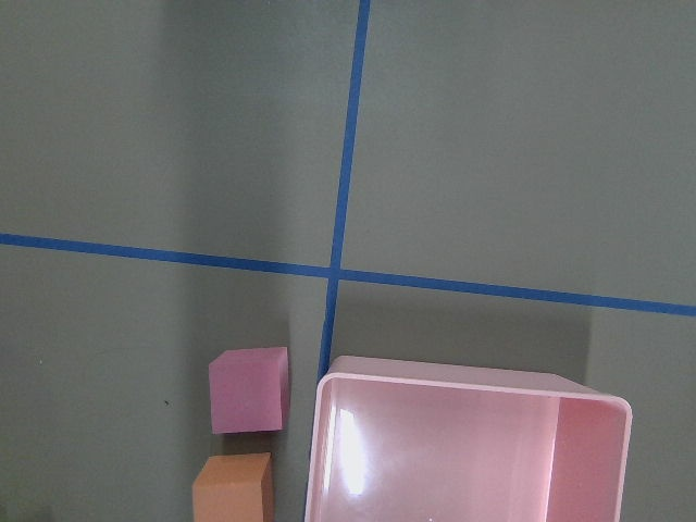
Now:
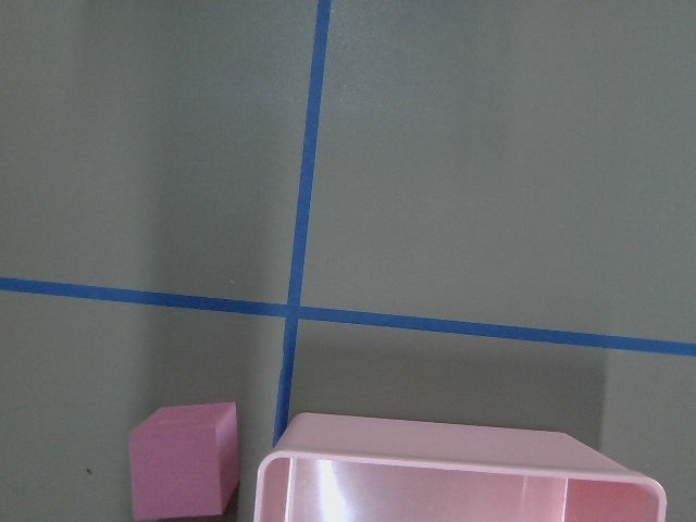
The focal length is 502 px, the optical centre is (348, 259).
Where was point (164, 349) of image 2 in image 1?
[228, 303]
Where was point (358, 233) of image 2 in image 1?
[388, 209]
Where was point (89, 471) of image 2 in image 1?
[165, 403]
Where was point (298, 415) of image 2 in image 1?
[339, 357]
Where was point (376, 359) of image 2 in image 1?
[402, 313]
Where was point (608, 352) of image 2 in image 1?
[592, 309]
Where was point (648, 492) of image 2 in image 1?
[619, 408]
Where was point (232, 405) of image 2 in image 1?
[284, 349]
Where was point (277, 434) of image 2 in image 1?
[321, 372]
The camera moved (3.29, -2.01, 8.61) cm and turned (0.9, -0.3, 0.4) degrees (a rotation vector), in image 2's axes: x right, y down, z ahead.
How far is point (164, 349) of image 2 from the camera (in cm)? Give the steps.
Match in image 1: (228, 303)
Lens distortion: small
Corrected for the turn = (228, 303) rotated by (-0.9, 0.3, -0.4) degrees = (231, 312)
Disparity in x = 231 - 164 = 67 px
Pixels from centre = 231 - 348 = -117 px
Depth = (focal length × move right - pixels from centre × move ahead) / disparity = (502 × 3.29 - (-117) × 8.61) / 67 = (1651.58 - (-1007.37)) / 67 = 2658.95 / 67 = 39.7 cm
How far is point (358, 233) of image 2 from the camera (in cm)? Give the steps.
Match in image 1: (388, 209)
Lens distortion: small
Corrected for the turn = (388, 209) rotated by (-0.9, 0.3, -0.4) degrees = (390, 217)
Disparity in x = 390 - 358 = 32 px
Pixels from centre = 390 - 348 = 42 px
Depth = (focal length × move right - pixels from centre × move ahead) / disparity = (502 × 3.29 - 42 × 8.61) / 32 = (1651.58 - 361.62) / 32 = 1289.96 / 32 = 40.3 cm
